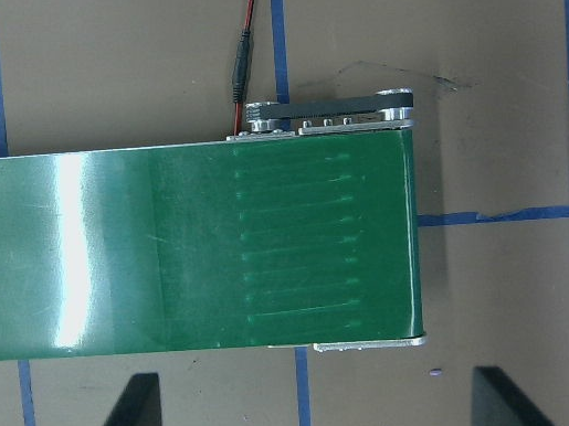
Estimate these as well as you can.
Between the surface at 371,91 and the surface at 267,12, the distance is 107 mm.
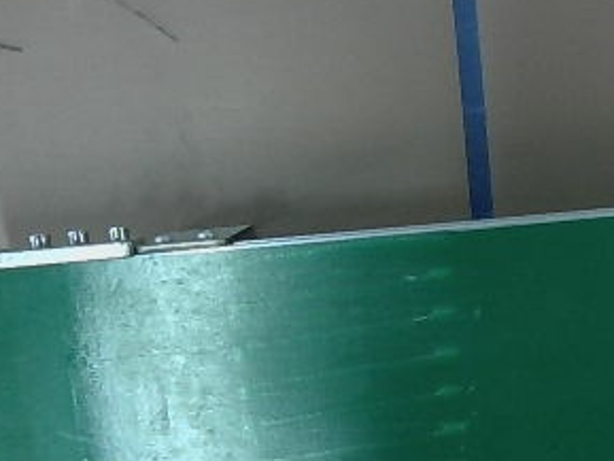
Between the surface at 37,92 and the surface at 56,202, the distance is 46 mm.
